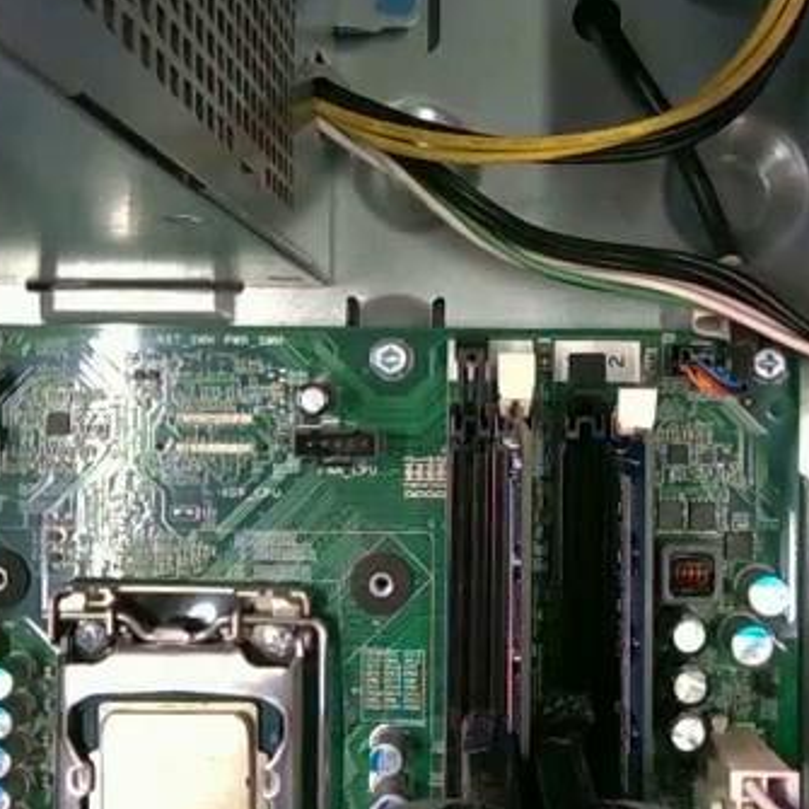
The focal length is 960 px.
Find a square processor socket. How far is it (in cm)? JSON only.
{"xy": [179, 764], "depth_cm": 17.9}
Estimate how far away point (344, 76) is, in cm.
19.8
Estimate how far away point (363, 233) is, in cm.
19.6
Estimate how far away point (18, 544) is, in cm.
18.6
